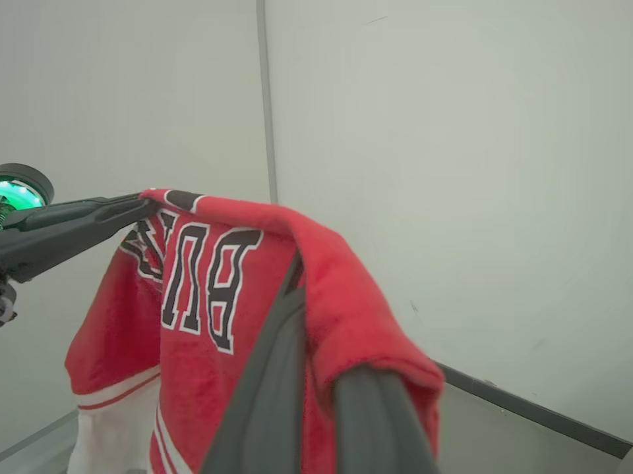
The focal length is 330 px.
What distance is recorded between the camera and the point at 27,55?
55.7cm

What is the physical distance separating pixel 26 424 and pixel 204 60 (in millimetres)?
904

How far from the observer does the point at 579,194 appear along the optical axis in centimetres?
57.4

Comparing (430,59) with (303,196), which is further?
(303,196)

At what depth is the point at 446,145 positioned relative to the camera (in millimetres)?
705

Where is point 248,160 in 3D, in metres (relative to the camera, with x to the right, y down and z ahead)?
(-0.197, -0.226, 0.976)

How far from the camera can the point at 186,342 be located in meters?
0.168

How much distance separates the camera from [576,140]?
56.2cm

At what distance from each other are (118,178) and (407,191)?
649 millimetres

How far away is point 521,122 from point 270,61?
0.686m

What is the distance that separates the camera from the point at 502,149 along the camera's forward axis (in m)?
0.638

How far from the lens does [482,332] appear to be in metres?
0.738

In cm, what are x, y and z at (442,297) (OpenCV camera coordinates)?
(30.2, 14.4, 78.1)

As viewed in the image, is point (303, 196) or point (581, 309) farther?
point (303, 196)

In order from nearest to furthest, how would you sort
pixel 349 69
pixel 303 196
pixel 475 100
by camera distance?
pixel 475 100, pixel 349 69, pixel 303 196

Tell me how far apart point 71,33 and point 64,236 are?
65.8 cm

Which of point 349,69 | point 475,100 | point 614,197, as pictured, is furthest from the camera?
point 349,69

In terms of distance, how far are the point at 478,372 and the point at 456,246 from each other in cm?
31.0

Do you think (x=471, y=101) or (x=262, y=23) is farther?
(x=262, y=23)

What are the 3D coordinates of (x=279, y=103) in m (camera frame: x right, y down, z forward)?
(-0.105, -0.390, 0.982)

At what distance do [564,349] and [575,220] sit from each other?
0.854 ft

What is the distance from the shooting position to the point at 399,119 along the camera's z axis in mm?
760

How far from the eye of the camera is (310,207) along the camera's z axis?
3.228ft
